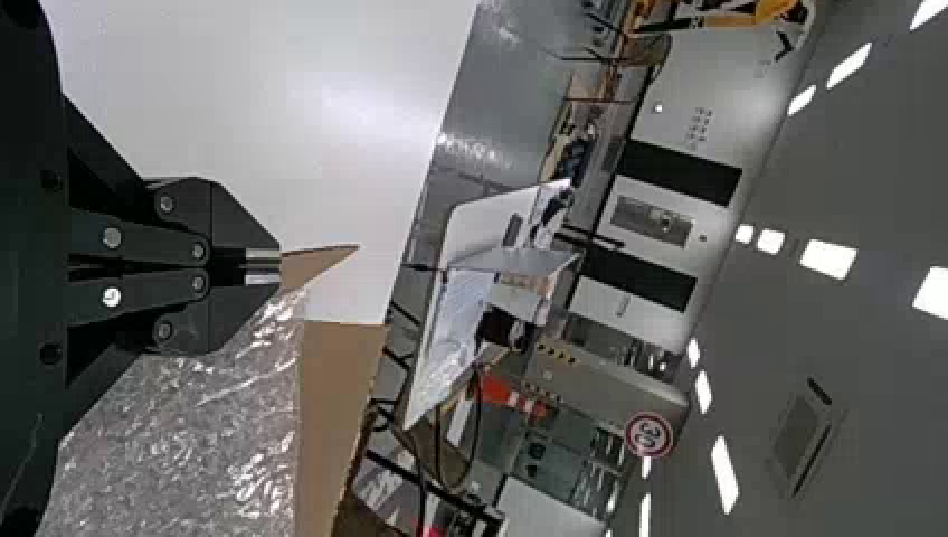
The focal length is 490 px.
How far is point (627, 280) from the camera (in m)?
10.167
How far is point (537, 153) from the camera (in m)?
4.181
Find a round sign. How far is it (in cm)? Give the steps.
Position in the image: (649, 437)
Edges: (627, 435), (671, 435)
Apparent size = 671 - 627 = 44 px
Physical size ≈ 41.2 cm
Depth = focal length × physical size / apparent size = 490 × 41.2 / 44 = 458.8 cm
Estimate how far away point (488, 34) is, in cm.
256.1
